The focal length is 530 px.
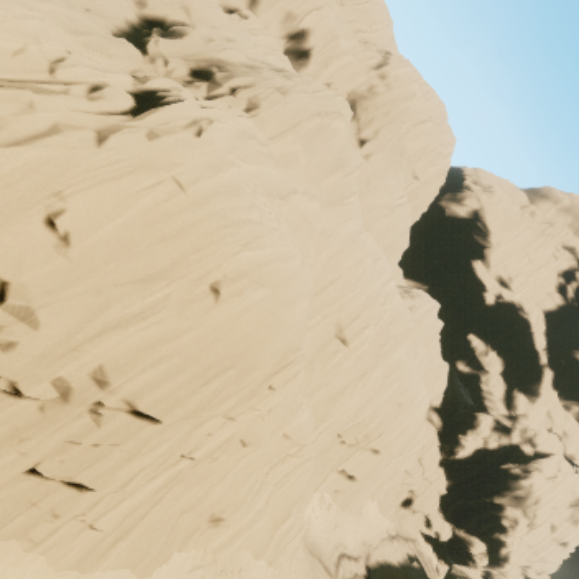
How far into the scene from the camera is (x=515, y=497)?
165 ft

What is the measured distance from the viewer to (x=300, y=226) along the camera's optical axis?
22415 millimetres

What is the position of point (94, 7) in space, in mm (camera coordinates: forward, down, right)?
(23343, -11328, -7588)

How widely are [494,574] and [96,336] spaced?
193 ft

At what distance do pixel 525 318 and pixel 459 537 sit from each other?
24574 millimetres

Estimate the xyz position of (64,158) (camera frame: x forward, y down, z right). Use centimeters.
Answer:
(1302, -292, -493)

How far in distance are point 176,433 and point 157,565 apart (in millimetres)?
6581

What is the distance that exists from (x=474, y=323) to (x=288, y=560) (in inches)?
1468

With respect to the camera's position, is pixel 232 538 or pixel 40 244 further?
pixel 232 538

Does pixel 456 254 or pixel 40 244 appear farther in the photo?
pixel 456 254

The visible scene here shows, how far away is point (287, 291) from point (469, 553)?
163ft

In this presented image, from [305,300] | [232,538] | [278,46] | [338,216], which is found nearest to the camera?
[305,300]

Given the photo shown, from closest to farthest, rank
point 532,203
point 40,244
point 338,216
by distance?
point 40,244 → point 338,216 → point 532,203

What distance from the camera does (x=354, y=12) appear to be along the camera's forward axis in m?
45.2

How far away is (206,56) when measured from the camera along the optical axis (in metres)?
22.8

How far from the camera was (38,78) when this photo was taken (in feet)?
52.0

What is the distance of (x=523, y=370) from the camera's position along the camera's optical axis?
179 ft

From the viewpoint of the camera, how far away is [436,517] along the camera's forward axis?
52.0 m

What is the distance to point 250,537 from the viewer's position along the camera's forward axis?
25.2 m

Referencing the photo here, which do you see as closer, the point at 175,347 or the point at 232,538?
the point at 175,347

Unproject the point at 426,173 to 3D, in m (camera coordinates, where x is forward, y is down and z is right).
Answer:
(55.15, -12.32, 14.91)

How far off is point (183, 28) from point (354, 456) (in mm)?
27604

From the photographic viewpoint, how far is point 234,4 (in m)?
37.4
